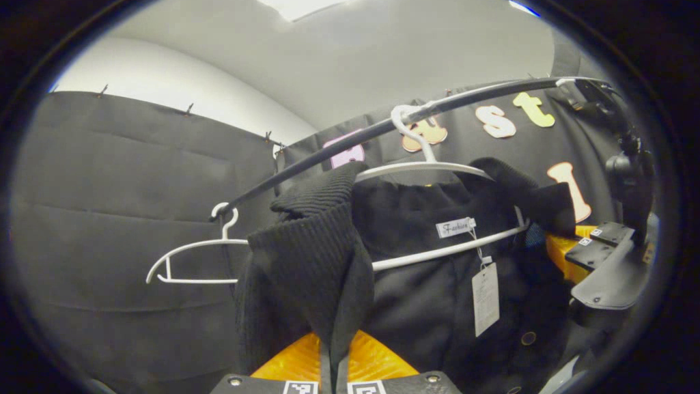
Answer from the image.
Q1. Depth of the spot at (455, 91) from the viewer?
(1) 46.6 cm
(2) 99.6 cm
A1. (2)

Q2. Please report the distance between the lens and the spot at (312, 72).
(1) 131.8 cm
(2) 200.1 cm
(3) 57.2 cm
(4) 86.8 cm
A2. (2)

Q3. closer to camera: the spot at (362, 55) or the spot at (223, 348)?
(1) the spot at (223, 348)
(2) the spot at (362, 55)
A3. (1)

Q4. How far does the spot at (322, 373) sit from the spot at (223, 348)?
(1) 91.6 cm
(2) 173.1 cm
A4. (1)

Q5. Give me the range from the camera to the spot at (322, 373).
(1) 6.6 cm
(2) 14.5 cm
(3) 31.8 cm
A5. (1)

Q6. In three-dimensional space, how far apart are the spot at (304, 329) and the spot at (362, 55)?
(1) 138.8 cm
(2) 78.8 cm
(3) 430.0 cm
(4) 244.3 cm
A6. (4)

